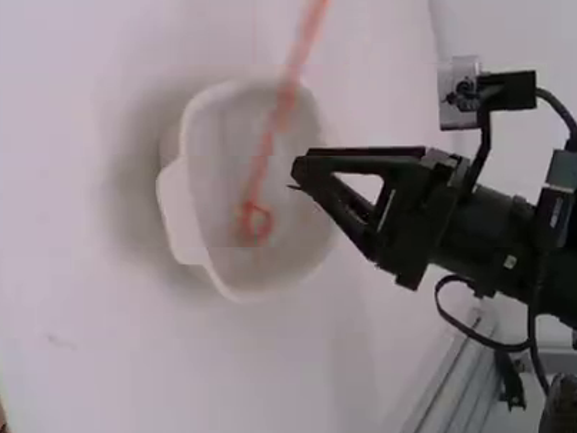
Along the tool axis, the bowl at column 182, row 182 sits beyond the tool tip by 22 cm.
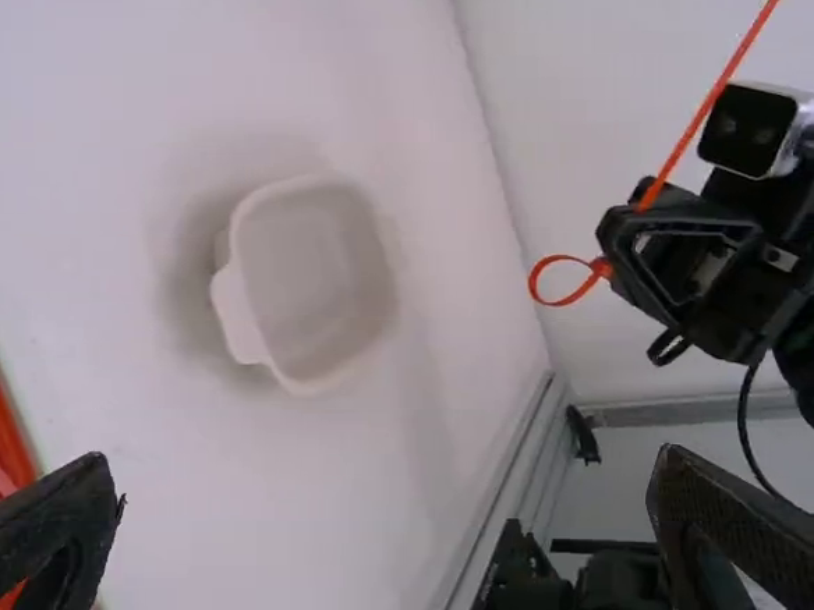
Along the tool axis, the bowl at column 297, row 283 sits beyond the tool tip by 32 cm.
